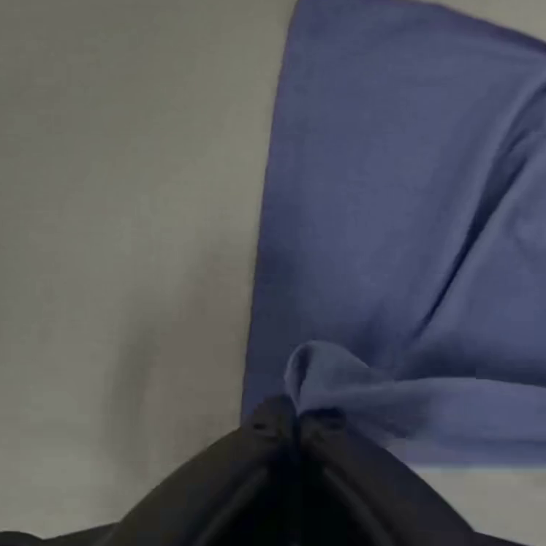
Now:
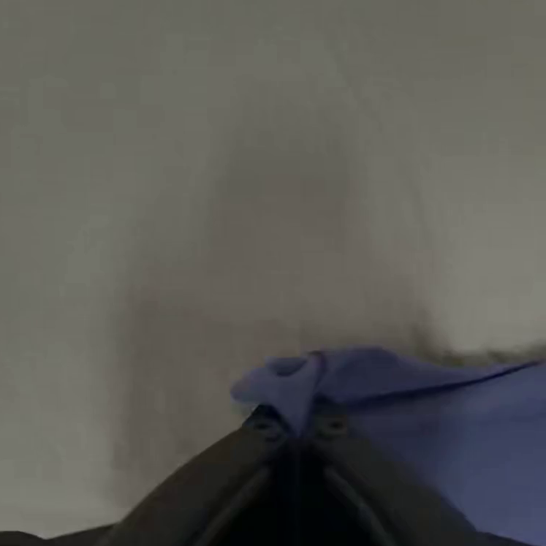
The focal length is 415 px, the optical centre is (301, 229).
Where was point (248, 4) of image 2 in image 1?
out of view
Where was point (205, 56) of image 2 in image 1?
[278, 6]
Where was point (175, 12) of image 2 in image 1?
out of view
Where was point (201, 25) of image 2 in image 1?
out of view
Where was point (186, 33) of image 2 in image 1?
out of view
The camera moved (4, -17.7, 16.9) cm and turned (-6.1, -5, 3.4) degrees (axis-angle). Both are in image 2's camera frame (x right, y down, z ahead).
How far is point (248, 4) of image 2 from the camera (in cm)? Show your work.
In image 1: out of view, so can't triangulate
Depth by eye ≈ 20.2 cm
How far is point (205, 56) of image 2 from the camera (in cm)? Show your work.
In image 1: (278, 6)
Lens distortion: too large to triangulate
Depth by eye ≈ 18.1 cm
